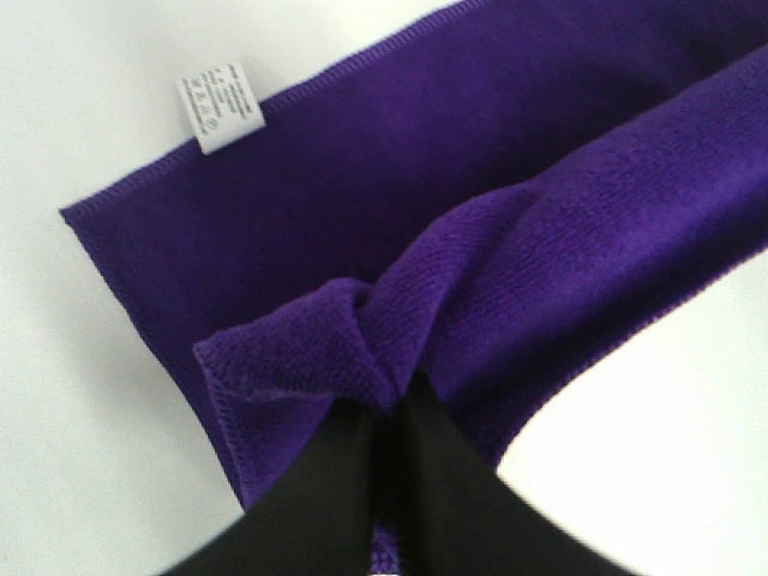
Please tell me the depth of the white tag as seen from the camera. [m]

roughly 0.225 m

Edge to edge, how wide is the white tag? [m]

roughly 0.026 m

